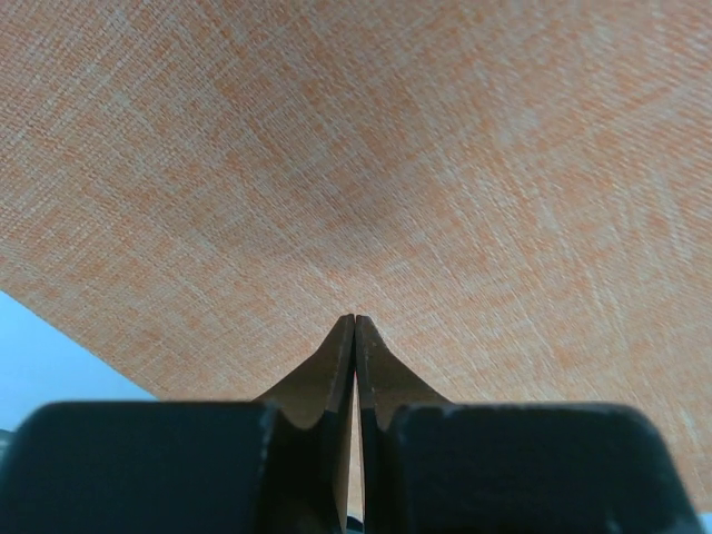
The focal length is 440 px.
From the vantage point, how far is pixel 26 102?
134 mm

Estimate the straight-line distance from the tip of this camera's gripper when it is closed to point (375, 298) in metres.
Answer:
0.03

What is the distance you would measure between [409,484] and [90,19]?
0.461 feet

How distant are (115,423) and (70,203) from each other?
5.91 inches

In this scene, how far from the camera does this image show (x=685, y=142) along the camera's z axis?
0.400ft

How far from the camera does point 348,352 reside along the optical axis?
0.11m

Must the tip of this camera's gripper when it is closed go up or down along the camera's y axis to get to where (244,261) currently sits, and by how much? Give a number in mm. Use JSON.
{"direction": "up", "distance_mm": 22}

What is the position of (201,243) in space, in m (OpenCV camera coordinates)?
(-0.056, -0.012, 0.165)

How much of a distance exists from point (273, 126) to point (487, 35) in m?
0.06

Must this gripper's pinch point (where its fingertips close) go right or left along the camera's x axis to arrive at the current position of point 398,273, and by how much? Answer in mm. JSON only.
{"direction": "right", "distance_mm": 20}

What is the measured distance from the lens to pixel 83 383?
0.26 meters

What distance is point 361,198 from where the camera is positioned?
14.6cm

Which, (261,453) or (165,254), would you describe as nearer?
(261,453)

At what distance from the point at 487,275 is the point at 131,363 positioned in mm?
162

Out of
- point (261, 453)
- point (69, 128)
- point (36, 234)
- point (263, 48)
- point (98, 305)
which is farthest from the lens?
point (98, 305)

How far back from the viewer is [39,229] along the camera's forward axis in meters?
0.16

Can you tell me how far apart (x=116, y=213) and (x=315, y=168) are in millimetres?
76

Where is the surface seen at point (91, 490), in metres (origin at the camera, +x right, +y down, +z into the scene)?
(-0.018, 0.015, 0.030)

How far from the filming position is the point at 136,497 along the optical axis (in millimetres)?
30

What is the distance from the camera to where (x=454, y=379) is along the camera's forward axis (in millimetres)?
209

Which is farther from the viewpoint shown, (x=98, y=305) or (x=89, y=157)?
(x=98, y=305)

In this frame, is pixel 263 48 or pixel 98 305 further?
pixel 98 305

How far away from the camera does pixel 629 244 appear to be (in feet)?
0.48

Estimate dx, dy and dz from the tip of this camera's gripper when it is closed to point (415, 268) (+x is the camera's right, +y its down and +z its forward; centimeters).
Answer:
(2.6, -2.0, 1.5)

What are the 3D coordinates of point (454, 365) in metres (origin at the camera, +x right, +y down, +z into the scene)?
(0.048, 0.042, 0.202)

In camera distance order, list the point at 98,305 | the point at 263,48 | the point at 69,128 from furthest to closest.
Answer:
the point at 98,305, the point at 69,128, the point at 263,48

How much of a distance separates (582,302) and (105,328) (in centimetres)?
19.7
